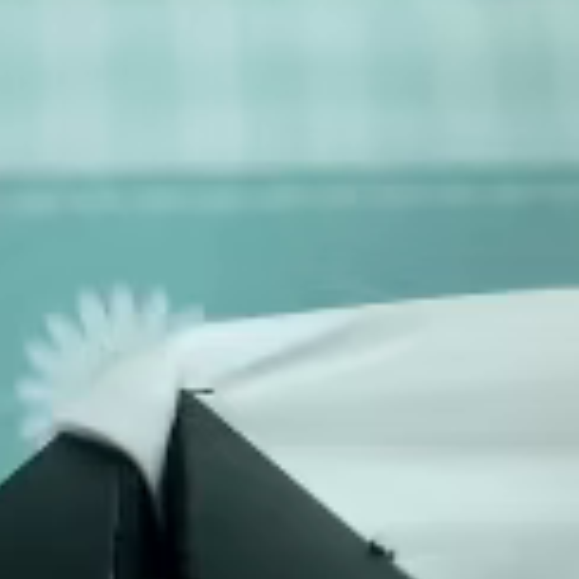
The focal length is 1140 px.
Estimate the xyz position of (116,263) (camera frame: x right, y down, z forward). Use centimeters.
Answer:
(-9.2, -1.4, 60.5)

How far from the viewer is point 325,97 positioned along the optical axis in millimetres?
665

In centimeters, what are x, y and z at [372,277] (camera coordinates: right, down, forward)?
(4.5, -0.7, 63.8)

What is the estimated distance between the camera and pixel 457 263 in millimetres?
653

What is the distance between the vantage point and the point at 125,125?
63.1 centimetres

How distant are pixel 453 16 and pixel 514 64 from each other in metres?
0.05

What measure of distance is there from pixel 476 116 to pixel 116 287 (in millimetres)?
240

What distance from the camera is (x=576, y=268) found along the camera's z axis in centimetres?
66.9

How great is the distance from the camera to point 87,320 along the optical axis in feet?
1.94

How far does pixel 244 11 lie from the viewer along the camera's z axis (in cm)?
67.1

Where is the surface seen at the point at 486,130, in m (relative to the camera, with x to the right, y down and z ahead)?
(0.115, -0.094, 0.682)

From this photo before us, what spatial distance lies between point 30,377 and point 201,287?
0.10 metres

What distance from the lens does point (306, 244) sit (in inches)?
24.97

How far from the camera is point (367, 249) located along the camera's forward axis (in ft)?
2.11

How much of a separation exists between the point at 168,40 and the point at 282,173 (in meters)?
0.10

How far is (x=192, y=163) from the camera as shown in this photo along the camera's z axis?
0.63m

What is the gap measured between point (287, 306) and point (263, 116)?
0.372ft

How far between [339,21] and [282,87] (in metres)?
0.06
